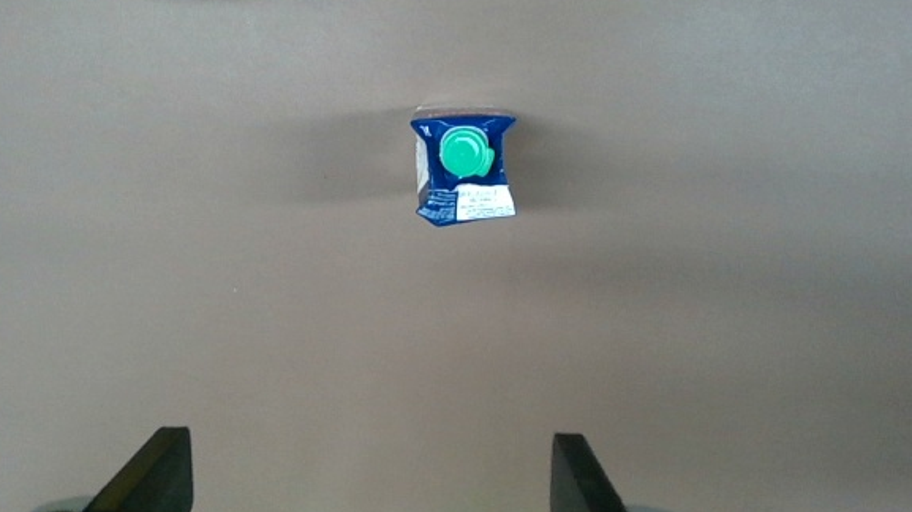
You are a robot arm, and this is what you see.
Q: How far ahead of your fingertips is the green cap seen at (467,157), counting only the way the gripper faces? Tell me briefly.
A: Around 246 mm forward.
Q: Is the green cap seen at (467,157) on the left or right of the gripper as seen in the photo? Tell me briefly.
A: Right, as far as I can tell.
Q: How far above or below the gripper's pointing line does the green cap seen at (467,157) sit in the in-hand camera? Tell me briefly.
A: Go 92 mm up.
